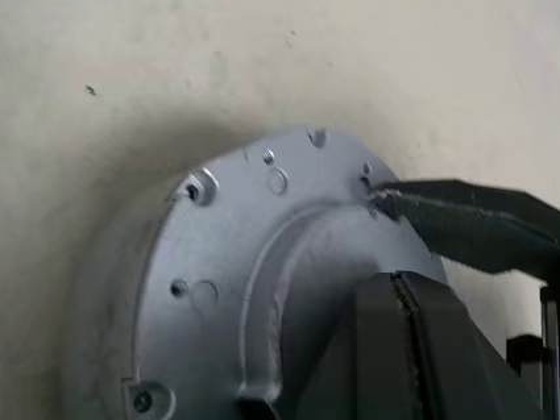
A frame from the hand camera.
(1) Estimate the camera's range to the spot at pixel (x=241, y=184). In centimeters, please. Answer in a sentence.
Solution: The spot at pixel (x=241, y=184) appears at a camera distance of 9.6 centimeters.
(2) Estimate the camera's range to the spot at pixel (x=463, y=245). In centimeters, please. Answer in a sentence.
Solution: The spot at pixel (x=463, y=245) appears at a camera distance of 12.2 centimeters.
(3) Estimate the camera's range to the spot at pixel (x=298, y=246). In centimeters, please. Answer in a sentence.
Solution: The spot at pixel (x=298, y=246) appears at a camera distance of 9.7 centimeters.
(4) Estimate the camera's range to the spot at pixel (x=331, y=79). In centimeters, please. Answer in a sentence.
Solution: The spot at pixel (x=331, y=79) appears at a camera distance of 16.7 centimeters.
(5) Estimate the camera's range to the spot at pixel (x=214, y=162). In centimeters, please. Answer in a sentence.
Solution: The spot at pixel (x=214, y=162) appears at a camera distance of 9.2 centimeters.
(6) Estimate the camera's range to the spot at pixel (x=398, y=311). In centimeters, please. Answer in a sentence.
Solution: The spot at pixel (x=398, y=311) appears at a camera distance of 7.6 centimeters.
